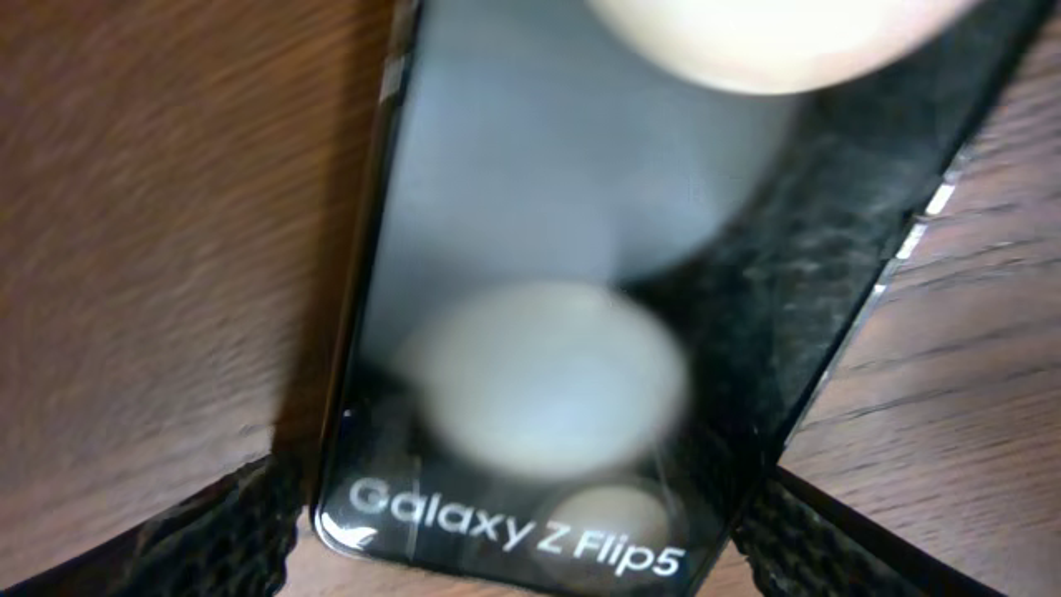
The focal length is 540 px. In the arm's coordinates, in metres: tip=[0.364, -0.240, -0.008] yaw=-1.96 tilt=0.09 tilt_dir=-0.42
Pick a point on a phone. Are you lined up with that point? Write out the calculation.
Phone: at (639, 224)
Where the gripper would land: (526, 490)
Gap right in the picture: about 0.015 m
Gap up in the picture: about 0.050 m
Picture right, in the arm's axes = (cos(yaw), sin(yaw)) = (cos(-1.96), sin(-1.96)) = (-0.379, -0.925)
Picture up, in the arm's axes = (-sin(yaw), cos(yaw)) = (0.925, -0.379)
Move = gap right * picture right + gap up * picture up = 0.015 * (-0.379, -0.925) + 0.050 * (0.925, -0.379) = (0.041, -0.033) m
Goal = tip + move = (0.364, -0.240) + (0.041, -0.033) = (0.405, -0.273) m
Distance to move = sqrt(0.041^2 + (-0.033)^2) = 0.053 m
Lined up (within 0.02 m)? 0.053 >= 0.02, so no
